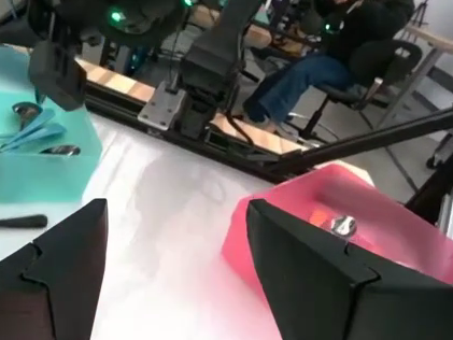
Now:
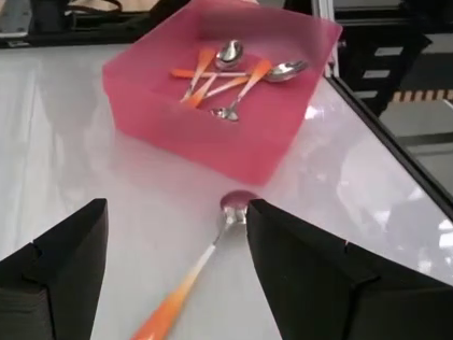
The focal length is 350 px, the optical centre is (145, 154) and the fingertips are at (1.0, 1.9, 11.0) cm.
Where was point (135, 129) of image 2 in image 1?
[234, 258]
